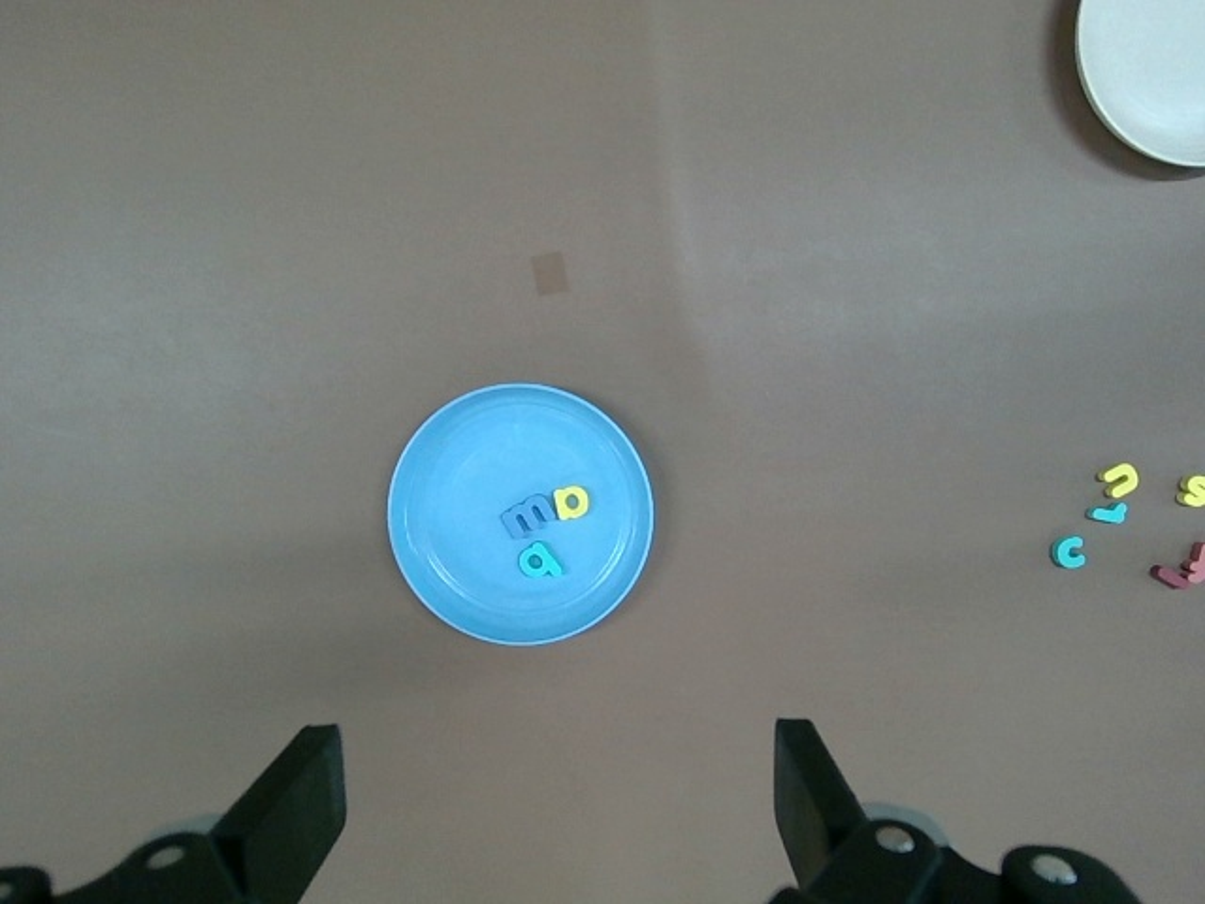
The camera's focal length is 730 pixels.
Prompt: How wide does the blue plate measure?
Response: The physical width of the blue plate comes out to 200 mm.

